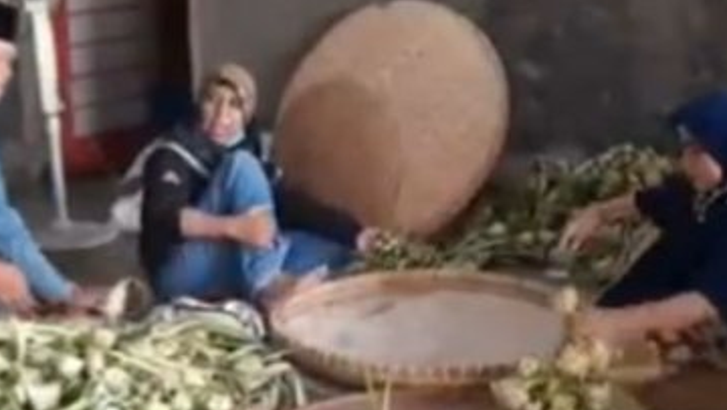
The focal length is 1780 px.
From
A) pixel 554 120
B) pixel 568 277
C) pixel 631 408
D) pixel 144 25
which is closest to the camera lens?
pixel 631 408

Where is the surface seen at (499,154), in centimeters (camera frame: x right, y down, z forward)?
(39, -14, 514)

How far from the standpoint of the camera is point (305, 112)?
5.29 m

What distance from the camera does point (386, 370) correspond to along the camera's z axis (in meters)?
3.52

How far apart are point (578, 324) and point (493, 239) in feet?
4.04

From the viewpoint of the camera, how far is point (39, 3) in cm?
504

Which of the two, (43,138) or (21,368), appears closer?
(21,368)

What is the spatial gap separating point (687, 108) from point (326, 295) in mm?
919

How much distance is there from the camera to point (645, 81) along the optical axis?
5045 mm

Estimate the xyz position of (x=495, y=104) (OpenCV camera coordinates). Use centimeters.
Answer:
(37, -29, 509)

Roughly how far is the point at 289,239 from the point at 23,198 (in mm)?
1483

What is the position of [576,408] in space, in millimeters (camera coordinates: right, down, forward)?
(383, 367, 3207)

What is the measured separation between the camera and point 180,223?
415 centimetres

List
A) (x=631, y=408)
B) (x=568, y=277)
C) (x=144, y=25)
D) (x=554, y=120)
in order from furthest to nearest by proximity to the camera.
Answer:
(x=144, y=25) > (x=554, y=120) > (x=568, y=277) > (x=631, y=408)

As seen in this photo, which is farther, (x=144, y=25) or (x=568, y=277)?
(x=144, y=25)

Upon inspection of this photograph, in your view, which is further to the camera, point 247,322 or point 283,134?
point 283,134

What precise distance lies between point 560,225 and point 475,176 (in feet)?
1.28

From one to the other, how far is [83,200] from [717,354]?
270cm

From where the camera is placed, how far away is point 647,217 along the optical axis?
3.87m

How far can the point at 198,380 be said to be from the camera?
337 cm

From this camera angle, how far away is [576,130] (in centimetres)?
518

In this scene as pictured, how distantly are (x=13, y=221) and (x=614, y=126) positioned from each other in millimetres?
1921

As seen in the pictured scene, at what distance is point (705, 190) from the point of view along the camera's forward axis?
11.6 feet
